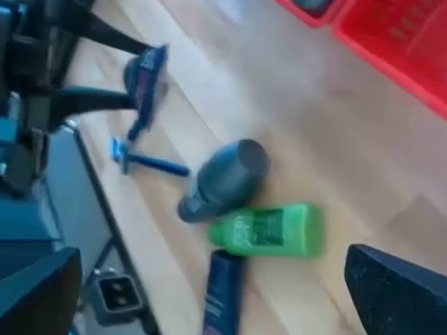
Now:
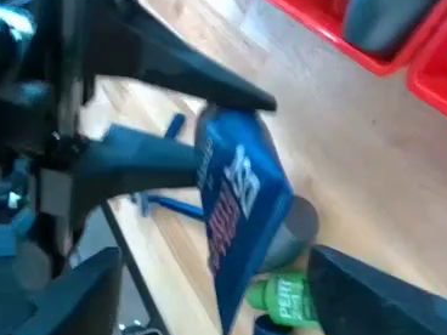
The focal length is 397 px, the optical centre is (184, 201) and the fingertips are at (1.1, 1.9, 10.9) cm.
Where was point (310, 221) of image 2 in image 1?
[262, 162]
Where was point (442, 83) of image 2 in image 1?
[362, 35]
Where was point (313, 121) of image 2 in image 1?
[267, 76]
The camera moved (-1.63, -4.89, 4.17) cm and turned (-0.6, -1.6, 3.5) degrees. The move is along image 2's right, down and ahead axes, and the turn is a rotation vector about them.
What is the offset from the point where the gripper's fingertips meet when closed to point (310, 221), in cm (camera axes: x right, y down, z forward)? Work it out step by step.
In image 1: (262, 162)
Lens distortion: small
With the camera's turn undone = (262, 162) rotated by (0.6, 1.6, -3.5) degrees = (271, 152)
Disparity in y = 152 - 221 = -69 px
Pixels from centre = 152 - 201 = -49 px
Depth = (focal length · move down - pixels from centre · move ahead) / disparity = (397 · (-4.89) - (-49) · 4.17) / (-69) = (-1941.33 - (-204.33)) / (-69) = -1737 / (-69) = 25.2 cm
Right of the camera = (x - centre x) · depth / focal length = (310 - 184) · 25.2 / 397 = 8.0 cm
Down from the camera = (y - centre y) · depth / focal length = (221 - 201) · 25.2 / 397 = 1.3 cm
From the fingertips = (right, down, depth) - fingertips = (8.0, 1.3, 25.2) - (1.1, 1.9, 10.9) = (6.9, -0.6, 14.3) cm
Would the fingertips close on that exact spot? no
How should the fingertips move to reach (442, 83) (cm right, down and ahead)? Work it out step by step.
In image 1: (362, 35)
Lens distortion: small
With the camera's turn undone = (362, 35) rotated by (0.6, 1.6, -3.5) degrees = (365, 17)
Disparity in x = 365 - 442 = -77 px
Pixels from centre = 365 - 184 = 181 px
Depth = (focal length · move right - pixels from centre · move ahead) / disparity = (397 · (-1.63) - 181 · 4.17) / (-77) = (-647.11 - 754.77) / (-77) = -1401.88 / (-77) = 18.2 cm
Right of the camera ≈ 12.0 cm
Down from the camera ≈ -5.5 cm
From the fingertips = (right, down, depth) - fingertips = (12.0, -5.5, 18.2) - (1.1, 1.9, 10.9) = (10.9, -7.4, 7.3) cm
Would the fingertips close on that exact spot? no
